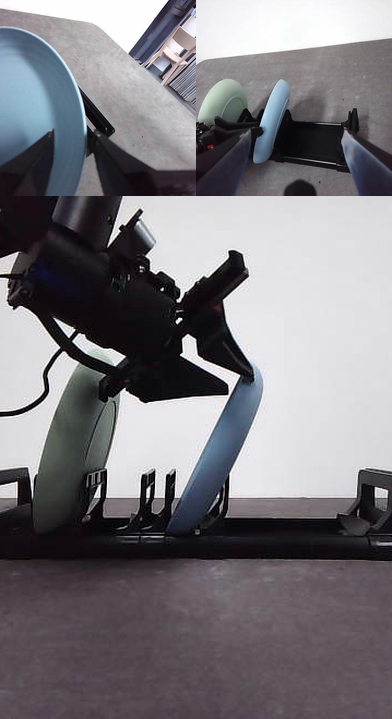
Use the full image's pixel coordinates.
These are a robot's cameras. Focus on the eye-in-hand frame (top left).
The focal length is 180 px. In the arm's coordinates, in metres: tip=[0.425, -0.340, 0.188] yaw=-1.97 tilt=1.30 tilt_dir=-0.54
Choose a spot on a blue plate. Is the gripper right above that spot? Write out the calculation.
Blue plate: at (6, 102)
Spot straight below the gripper: (62, 151)
Gap right in the picture ≈ -0.055 m
Gap up in the picture ≈ 0.047 m
Picture right, in the arm's axes = (cos(yaw), sin(yaw)) = (cos(-1.97), sin(-1.97)) = (-0.389, -0.921)
Picture up, in the arm's axes = (-sin(yaw), cos(yaw)) = (0.921, -0.389)
Move = gap right × picture right + gap up × picture up = -0.055 × (-0.389, -0.921) + 0.047 × (0.921, -0.389) = (0.065, 0.032) m
Target = tip + move = (0.425, -0.340) + (0.065, 0.032) = (0.490, -0.308) m
Distance to move = √(0.065² + 0.032²) = 0.072 m
Lined up (within 0.02 m)? 0.072 ≥ 0.02, so no
